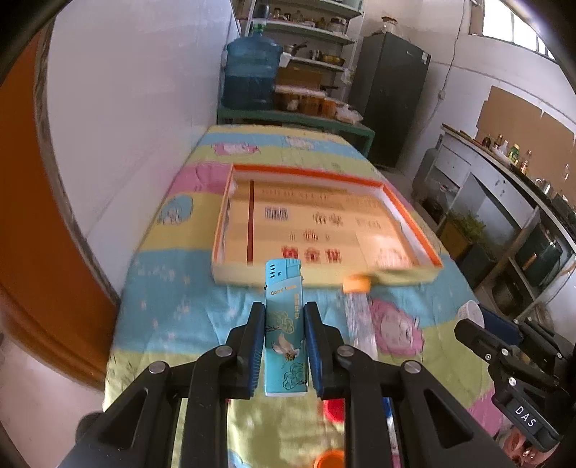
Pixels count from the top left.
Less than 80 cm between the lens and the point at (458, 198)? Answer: nope
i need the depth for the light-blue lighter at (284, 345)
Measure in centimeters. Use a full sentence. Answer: The light-blue lighter at (284, 345) appears at a camera distance of 10.8 cm.
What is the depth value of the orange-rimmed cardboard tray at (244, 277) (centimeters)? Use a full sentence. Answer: The depth of the orange-rimmed cardboard tray at (244, 277) is 21.5 cm.
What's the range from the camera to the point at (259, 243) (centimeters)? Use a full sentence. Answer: Relative to the camera, the point at (259, 243) sits at a depth of 26.8 cm.
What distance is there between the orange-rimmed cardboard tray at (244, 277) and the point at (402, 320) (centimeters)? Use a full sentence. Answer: The segment joining the orange-rimmed cardboard tray at (244, 277) and the point at (402, 320) has a length of 18.4 cm.
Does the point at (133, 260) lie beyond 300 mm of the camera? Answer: nope
